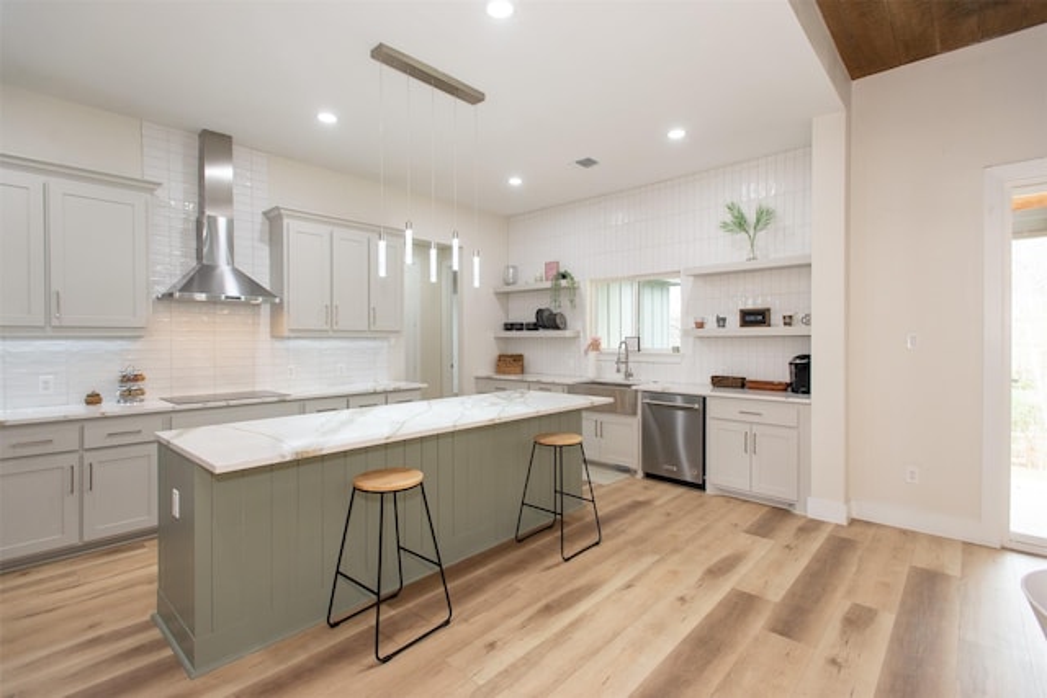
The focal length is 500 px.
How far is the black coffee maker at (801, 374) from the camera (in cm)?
416.0
